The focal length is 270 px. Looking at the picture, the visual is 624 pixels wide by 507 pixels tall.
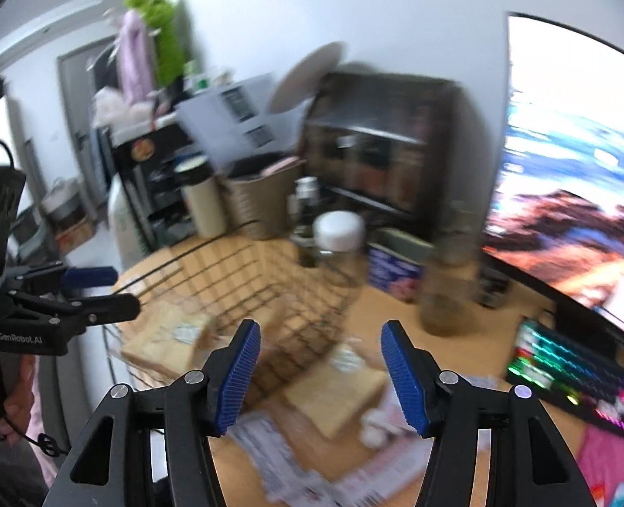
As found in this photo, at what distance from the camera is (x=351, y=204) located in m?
0.470

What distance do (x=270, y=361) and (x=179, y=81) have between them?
4.137 ft

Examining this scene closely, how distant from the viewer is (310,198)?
0.452 m

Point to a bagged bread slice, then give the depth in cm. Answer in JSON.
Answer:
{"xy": [337, 395], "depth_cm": 27.9}

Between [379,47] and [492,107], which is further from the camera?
[379,47]

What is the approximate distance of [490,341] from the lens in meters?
0.321

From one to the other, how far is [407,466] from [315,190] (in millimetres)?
432

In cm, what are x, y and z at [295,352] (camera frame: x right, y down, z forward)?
(-2.3, 13.6, 35.1)

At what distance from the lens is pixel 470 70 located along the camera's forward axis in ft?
1.028

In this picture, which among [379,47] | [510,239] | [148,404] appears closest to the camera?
[148,404]

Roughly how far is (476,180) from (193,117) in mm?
551

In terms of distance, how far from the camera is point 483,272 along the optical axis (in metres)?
0.360

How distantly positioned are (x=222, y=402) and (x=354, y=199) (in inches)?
16.75

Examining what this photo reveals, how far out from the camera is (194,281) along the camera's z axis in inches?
18.75

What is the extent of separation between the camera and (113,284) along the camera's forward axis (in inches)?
7.85

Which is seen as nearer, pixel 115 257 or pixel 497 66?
pixel 497 66

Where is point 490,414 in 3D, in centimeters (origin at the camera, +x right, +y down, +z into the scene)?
(5.4, 5.0, 5.8)

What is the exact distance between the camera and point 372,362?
32.8cm
